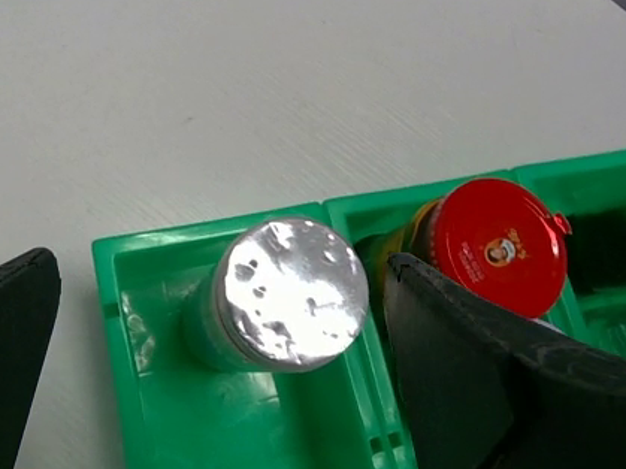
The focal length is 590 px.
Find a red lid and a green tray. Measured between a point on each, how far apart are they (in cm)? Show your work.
Red lid: at (495, 236), depth ≈ 25.6 cm
Green tray: at (248, 462), depth ≈ 33.6 cm
Difference in the image plane ≈ 17.2 cm
Depth difference = 33.6 − 25.6 = 8.0 cm
Distance = √(difference in the image plane² + depth difference²) = √(17.2² + 8.0²) = 19.0 cm
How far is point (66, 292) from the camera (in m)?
0.348
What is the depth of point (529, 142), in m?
0.446
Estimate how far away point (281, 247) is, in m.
0.222
